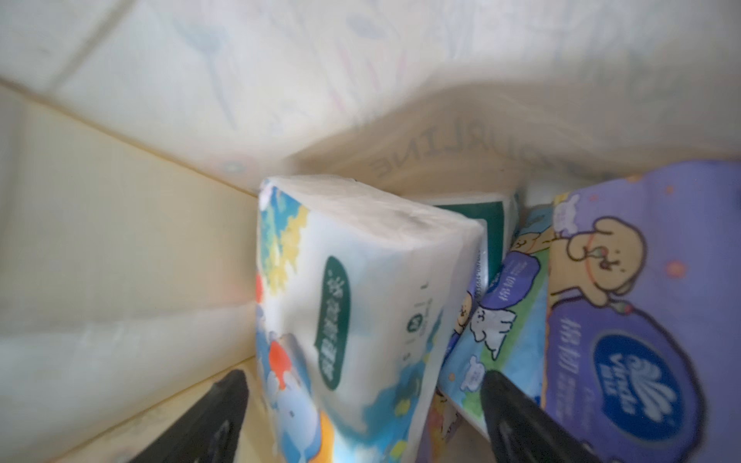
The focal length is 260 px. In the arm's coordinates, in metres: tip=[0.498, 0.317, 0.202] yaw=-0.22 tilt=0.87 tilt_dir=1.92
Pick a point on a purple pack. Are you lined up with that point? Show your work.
Purple pack: pixel (642, 320)
Going straight down, the gripper lands at: (363, 381)
Gap right in the picture ≈ 0.082 m
Gap up in the picture ≈ 0.022 m
Picture right, in the arm's axes = (cos(yaw), sin(yaw)) = (cos(-0.22), sin(-0.22)) = (0.976, -0.218)
Picture up, in the arm's axes = (-sin(yaw), cos(yaw)) = (0.218, 0.976)
Move = gap right × picture right + gap up × picture up = 0.082 × (0.976, -0.218) + 0.022 × (0.218, 0.976) = (0.085, 0.004) m
Target = tip + move = (0.498, 0.317) + (0.085, 0.004) = (0.583, 0.321) m
Length of the move = √(0.085² + 0.004²) = 0.085 m
Lined up (within 0.02 m)? 0.085 ≥ 0.02, so no
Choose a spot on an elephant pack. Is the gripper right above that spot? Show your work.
Elephant pack: pixel (352, 305)
Going straight down, the gripper lands at: (363, 381)
Gap right in the picture ≈ 0.009 m, after correcting for the viewing angle (in raw pixels, the point is left of the landing spot)
Gap up in the picture ≈ 0.026 m
Picture right, in the arm's axes = (cos(yaw), sin(yaw)) = (cos(-0.22), sin(-0.22)) = (0.976, -0.218)
Picture up, in the arm's axes = (-sin(yaw), cos(yaw)) = (0.218, 0.976)
Move = gap right × picture right + gap up × picture up = 0.009 × (0.976, -0.218) + 0.026 × (0.218, 0.976) = (0.014, 0.023) m
Target = tip + move = (0.498, 0.317) + (0.014, 0.023) = (0.512, 0.340) m
Length of the move = √(0.014² + 0.023²) = 0.027 m
Lined up (within 0.02 m)? 0.027 ≥ 0.02, so no
